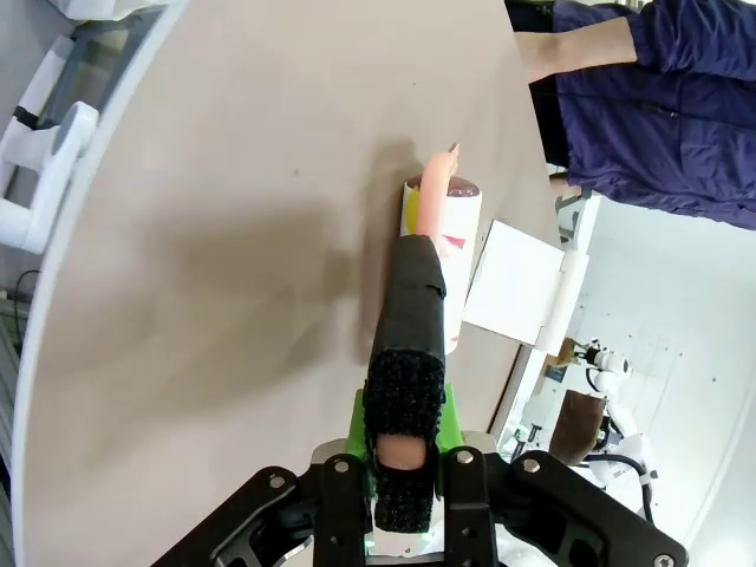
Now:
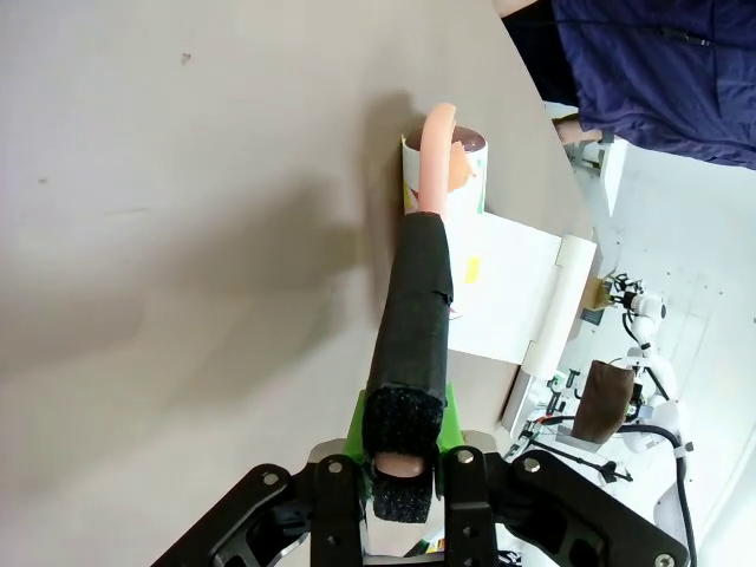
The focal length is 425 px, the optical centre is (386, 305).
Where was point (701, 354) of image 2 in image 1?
[660, 413]
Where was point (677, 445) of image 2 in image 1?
[642, 473]
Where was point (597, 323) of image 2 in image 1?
[559, 379]
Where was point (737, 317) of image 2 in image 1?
[697, 376]
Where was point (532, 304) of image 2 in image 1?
[544, 295]
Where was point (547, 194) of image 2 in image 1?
[541, 232]
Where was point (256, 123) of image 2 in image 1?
[429, 129]
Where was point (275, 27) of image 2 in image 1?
[444, 76]
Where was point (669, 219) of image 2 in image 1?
[632, 283]
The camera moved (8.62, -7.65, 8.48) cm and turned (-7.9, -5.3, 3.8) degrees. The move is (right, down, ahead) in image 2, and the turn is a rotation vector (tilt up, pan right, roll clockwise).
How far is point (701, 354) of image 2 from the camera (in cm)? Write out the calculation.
Match in image 1: (660, 413)
Lens distortion: too large to triangulate
Estimated depth ≈ 327.7 cm
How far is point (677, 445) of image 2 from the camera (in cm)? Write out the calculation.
Match in image 1: (642, 473)
Lens distortion: too large to triangulate
Estimated depth ≈ 86.4 cm
